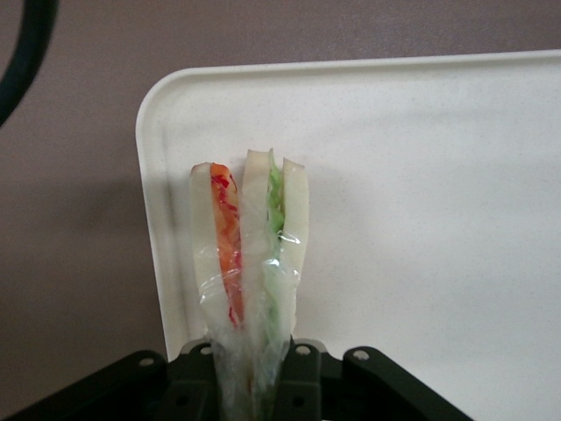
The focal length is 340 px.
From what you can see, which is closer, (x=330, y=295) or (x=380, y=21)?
(x=380, y=21)

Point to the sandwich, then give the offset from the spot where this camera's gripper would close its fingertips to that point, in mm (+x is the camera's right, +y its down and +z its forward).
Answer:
(250, 264), offset (-1, -33, -27)

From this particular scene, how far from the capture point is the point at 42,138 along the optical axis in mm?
193

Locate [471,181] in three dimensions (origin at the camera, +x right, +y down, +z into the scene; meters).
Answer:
(0.108, -0.019, 0.194)

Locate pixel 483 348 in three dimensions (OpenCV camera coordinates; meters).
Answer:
(0.129, 0.086, 0.217)

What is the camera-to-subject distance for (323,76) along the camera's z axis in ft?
0.597

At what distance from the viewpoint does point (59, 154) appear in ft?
0.640

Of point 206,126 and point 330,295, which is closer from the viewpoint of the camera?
point 206,126

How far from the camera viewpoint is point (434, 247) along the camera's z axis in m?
0.202

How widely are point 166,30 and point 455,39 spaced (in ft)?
0.501

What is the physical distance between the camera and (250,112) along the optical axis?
18.6 centimetres

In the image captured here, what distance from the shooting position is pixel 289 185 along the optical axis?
6.49 inches

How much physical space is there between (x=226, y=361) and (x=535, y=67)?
21.0cm

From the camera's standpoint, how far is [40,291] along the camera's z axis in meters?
0.214

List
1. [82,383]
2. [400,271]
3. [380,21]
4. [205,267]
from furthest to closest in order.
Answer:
[400,271]
[380,21]
[205,267]
[82,383]

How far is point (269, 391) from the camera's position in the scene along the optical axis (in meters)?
0.108

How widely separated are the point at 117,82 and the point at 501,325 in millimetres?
272

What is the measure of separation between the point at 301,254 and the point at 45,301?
178mm
